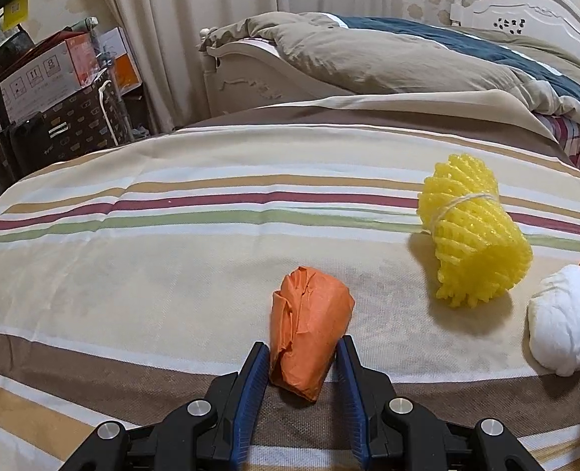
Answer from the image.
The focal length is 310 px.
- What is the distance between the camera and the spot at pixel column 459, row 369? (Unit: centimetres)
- 10.9 cm.
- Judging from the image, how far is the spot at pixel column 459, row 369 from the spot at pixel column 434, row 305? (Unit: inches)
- 1.4 in.
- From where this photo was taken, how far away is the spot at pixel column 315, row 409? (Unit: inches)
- 4.1 in.
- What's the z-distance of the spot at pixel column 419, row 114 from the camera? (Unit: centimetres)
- 28.6 cm.
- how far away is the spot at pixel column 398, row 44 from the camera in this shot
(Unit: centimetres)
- 44.0 cm.
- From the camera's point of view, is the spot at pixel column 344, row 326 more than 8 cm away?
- Yes.
